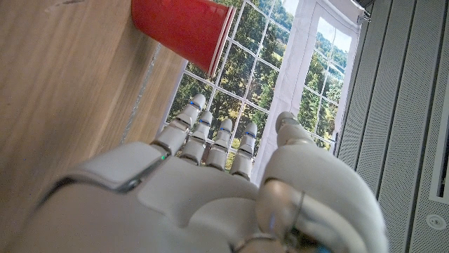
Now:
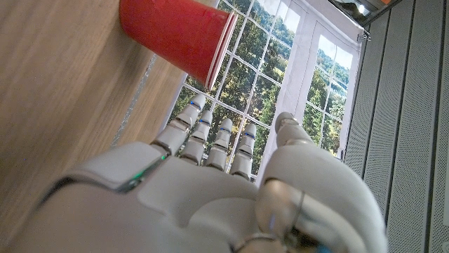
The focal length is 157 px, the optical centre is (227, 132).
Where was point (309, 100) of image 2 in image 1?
[306, 84]
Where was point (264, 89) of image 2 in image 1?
[262, 74]
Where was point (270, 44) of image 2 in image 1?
[269, 28]
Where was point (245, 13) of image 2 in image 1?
out of view
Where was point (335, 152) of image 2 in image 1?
[330, 134]
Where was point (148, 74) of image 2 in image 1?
[154, 62]
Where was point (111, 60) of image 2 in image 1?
[125, 52]
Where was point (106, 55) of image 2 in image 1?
[122, 48]
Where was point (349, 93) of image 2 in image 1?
[346, 77]
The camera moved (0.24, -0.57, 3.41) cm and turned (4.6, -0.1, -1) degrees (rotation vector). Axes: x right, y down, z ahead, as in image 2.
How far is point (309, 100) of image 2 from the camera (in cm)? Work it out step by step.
Same point in image 1: (306, 84)
Lens distortion: small
With the camera's turn undone = (306, 84) rotated by (-4.6, 0.1, 1) degrees = (305, 99)
Shift in x = 305 - 309 = -4 px, too small to triangulate
Depth by eye ≈ 76.3 cm
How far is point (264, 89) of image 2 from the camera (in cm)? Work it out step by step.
Same point in image 1: (262, 74)
Lens distortion: small, but non-square pixels can throw off triangulation
Depth by eye ≈ 69.0 cm
